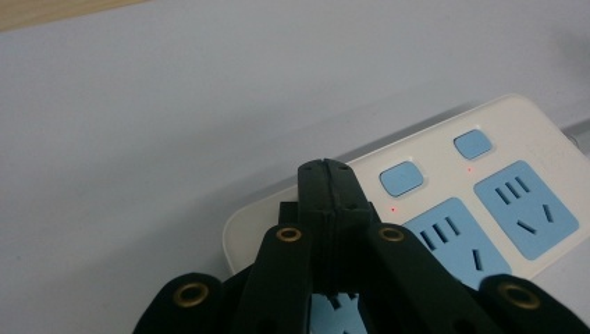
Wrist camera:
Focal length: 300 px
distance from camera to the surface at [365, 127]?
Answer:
168mm.
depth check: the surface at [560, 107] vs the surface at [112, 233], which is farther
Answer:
The surface at [560, 107].
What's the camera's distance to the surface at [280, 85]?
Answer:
173mm.
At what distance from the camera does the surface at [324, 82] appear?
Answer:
178mm.
